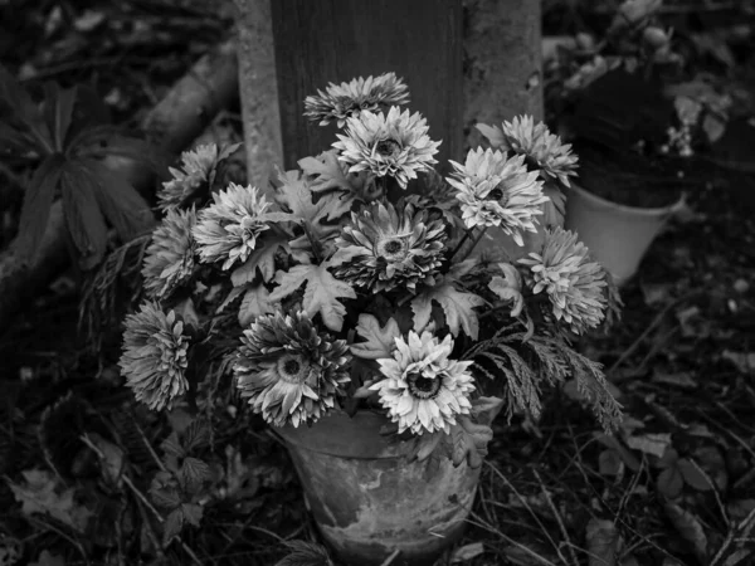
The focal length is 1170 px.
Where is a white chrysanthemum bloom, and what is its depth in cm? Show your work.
Position in the image: (388, 145)
Edges: (335, 142), (437, 149)
Apparent size = √((437 - 335)² + (149 - 142)²) = 102 px
Actual size ≈ 8.0 cm
Depth = focal length · actual size / apparent size = 1170 · 8.0 / 102 = 91.8 cm
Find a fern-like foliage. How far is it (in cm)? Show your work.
Position in the image: (541, 369)
Edges: (472, 347), (620, 406)
Apparent size = √((620 - 472)² + (406 - 347)²) = 159 px
Actual size ≈ 13.0 cm
Depth = focal length · actual size / apparent size = 1170 · 13.0 / 159 = 95.7 cm
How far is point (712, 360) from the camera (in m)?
1.316
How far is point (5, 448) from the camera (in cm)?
120.5
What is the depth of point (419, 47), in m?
1.073
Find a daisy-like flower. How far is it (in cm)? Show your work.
Position in the image: (290, 369)
Edges: (244, 331), (334, 404)
Apparent size = √((334 - 244)² + (404 - 331)²) = 116 px
Actual size ≈ 8.9 cm
Depth = focal length · actual size / apparent size = 1170 · 8.9 / 116 = 89.8 cm
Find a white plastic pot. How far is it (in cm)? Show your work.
Position in the image: (615, 229)
Edges: (566, 211), (651, 243)
Apparent size = √((651 - 566)² + (243 - 211)²) = 91 px
Actual size ≈ 10.6 cm
Depth = focal length · actual size / apparent size = 1170 · 10.6 / 91 = 136.3 cm
